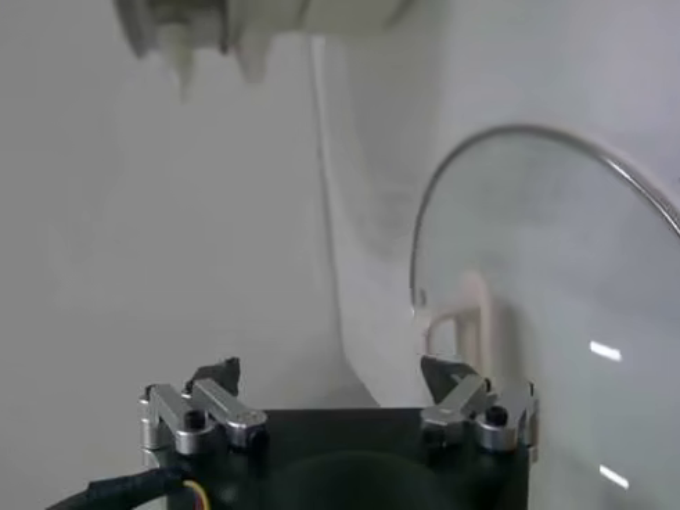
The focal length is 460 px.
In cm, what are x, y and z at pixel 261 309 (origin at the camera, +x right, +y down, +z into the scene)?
(-12.5, 8.6, 71.0)

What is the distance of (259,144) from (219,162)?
65 mm

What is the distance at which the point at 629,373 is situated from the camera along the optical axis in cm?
22.5

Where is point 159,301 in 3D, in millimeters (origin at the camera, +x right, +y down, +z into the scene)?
(-271, 70, 664)

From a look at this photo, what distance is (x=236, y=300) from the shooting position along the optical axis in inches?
27.38

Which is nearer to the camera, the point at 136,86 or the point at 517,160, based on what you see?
the point at 517,160

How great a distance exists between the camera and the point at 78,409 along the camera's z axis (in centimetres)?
65.9

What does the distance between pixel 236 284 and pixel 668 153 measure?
1.914ft

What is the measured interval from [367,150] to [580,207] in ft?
0.97

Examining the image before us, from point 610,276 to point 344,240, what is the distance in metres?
0.44

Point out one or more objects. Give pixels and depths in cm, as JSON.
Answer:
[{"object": "cover", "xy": [610, 348], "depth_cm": 23.4}]

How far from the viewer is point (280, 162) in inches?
26.67

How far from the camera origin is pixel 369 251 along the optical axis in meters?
0.55

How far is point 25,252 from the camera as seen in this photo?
601 mm

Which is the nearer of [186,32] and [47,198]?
[186,32]

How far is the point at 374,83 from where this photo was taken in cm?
46.0

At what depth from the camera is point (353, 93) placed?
0.52 metres

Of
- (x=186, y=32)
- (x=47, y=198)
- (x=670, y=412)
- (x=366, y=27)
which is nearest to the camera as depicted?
(x=670, y=412)
